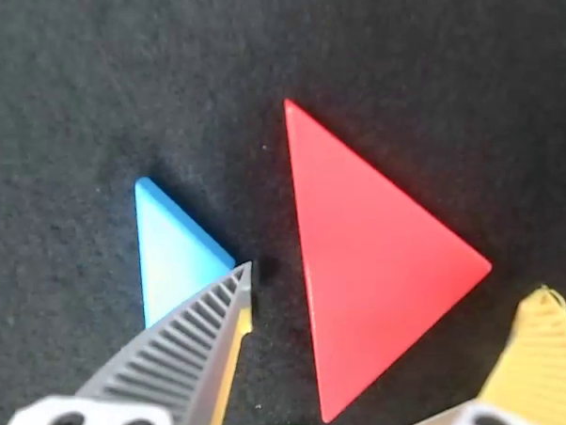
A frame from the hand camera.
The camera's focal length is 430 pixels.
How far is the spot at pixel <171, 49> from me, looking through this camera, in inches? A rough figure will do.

About 4 in

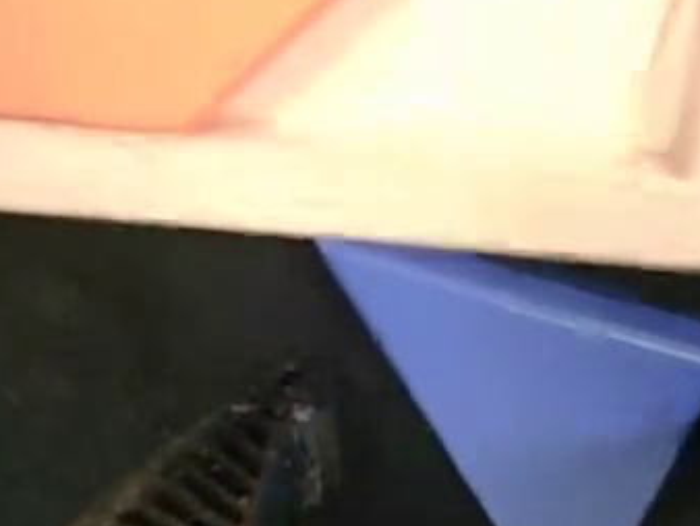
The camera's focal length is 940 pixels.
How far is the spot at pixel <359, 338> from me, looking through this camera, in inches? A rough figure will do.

About 5 in

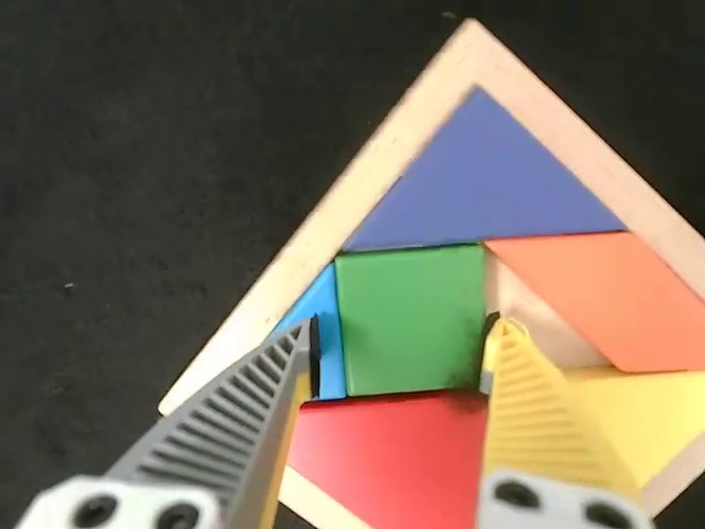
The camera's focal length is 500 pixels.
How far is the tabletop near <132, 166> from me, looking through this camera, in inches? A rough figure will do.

About 5 in

